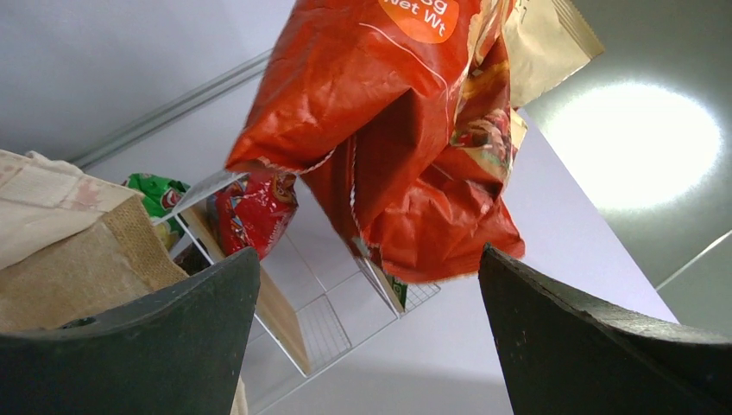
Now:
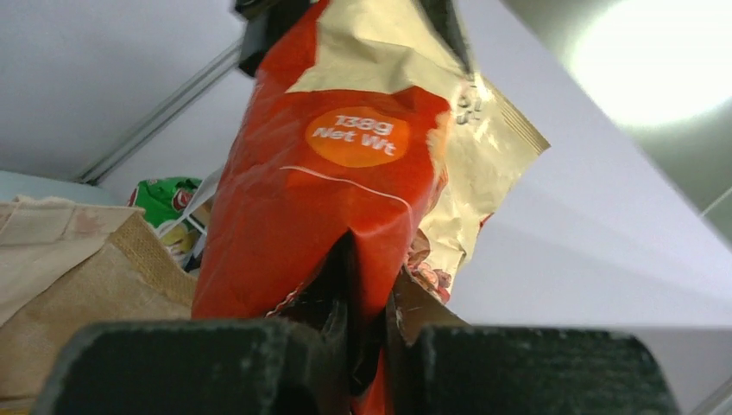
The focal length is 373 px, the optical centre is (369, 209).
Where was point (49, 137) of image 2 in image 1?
[36, 121]
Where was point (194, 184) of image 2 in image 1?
[183, 188]
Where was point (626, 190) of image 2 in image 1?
[590, 256]
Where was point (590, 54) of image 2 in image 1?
[565, 129]
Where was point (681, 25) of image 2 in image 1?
[643, 118]
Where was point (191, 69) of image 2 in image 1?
[195, 81]
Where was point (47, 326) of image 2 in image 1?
[10, 301]
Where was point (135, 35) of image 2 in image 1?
[150, 39]
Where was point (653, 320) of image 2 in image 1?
hidden
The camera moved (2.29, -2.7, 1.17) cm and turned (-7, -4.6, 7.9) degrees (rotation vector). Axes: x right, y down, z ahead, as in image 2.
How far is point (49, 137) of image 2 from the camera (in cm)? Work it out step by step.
In image 1: (36, 121)
Lens distortion: small
Without the rotation = (36, 121) rotated by (7, 4.6, -7.9) degrees = (67, 123)
Parallax in x = 67 - 49 = 18 px
Pixels from centre = 67 - 369 = -302 px
Depth = (focal length * move right - pixels from centre * move ahead) / parallax = (373 * 2.29 - (-302) * 1.17) / 18 = (854.17 - (-353.34)) / 18 = 1207.51 / 18 = 67.1 cm
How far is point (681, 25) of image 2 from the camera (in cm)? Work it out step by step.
In image 1: (643, 118)
Lens distortion: small
Without the rotation = (643, 118) rotated by (7, 4.6, -7.9) degrees = (686, 16)
Parallax in y = 16 - 25 = -9 px, too small to triangulate
Estimated depth ≈ 91.6 cm
